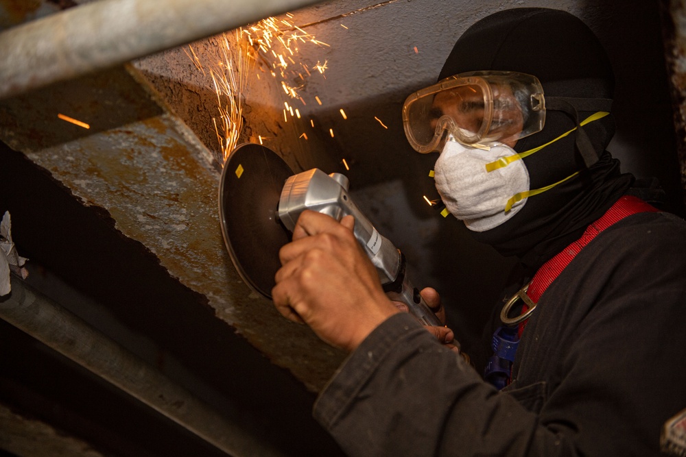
the white dust mask at column 480, row 183 or the spot at column 320, row 211 nearer to camera
Answer: spot at column 320, row 211
Compute the norm of the vector from the metal d-ring at column 512, row 302 to the grinder body at column 364, row 233. (Unit: inches)
Answer: 9.4
How much distance separates the camera from the grinder body at column 364, row 233? (Unit: inches)
Answer: 23.4
Give me the depth of the black balaclava at column 562, row 158. (Unit: inches)
Answer: 25.4
which is deeper the metal d-ring at column 512, row 302 or the grinding disc at column 253, row 213
Answer: metal d-ring
